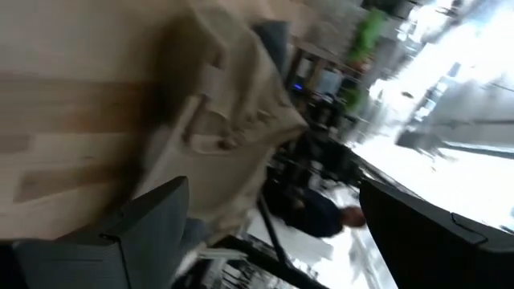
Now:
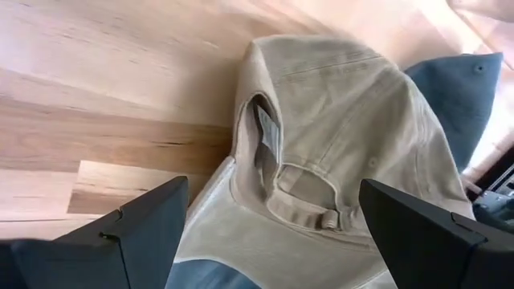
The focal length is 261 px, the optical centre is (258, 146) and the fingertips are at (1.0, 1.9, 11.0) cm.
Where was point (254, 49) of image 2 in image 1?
[200, 21]
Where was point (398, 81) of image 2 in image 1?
[251, 37]
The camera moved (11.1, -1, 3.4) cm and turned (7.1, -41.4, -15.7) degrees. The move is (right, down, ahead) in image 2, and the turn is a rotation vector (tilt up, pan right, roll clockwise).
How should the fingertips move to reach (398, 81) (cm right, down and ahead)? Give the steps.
Same point in image 1: (251, 37)
Lens distortion: small
Corrected for the turn = (251, 37) rotated by (-7.1, 41.4, 15.7) degrees = (508, 78)
Disparity in x = 508 - 398 = 110 px
Pixels from centre = 508 - 258 = 250 px
Depth = (focal length * move right - pixels from centre * move ahead) / disparity = (261 * 11.1 - 250 * 3.4) / 110 = (2897.1 - 850) / 110 = 2047.1 / 110 = 18.6 cm
Right of the camera = (x - centre x) * depth / focal length = (398 - 258) * 18.6 / 261 = 10.0 cm
Down from the camera = (y - centre y) * depth / focal length = (81 - 146) * 18.6 / 261 = -4.6 cm
From the fingertips = (right, down, depth) - fingertips = (10.0, -4.6, 18.6) - (1.0, 1.9, 11.0) = (9.0, -6.5, 7.6) cm
If I closed now, would that point be between the fingertips? no
